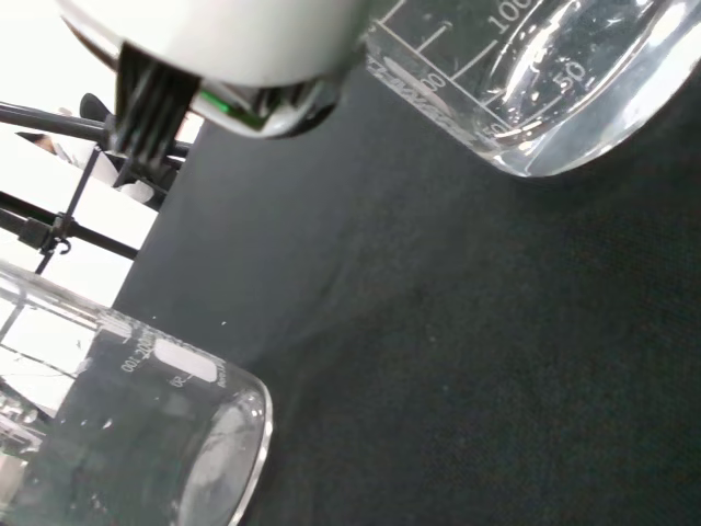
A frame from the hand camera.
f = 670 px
the surface at (474, 224) rearward offset from the surface at (593, 273)	4.3 centimetres
depth of the surface at (608, 101)	12.9 centimetres
camera-to-surface at (530, 272) distance	14.1 centimetres
the surface at (593, 273) to the surface at (589, 212) straight line	1.5 centimetres
the surface at (589, 212) depth	13.5 centimetres
the surface at (500, 30) range from camera	12.4 centimetres
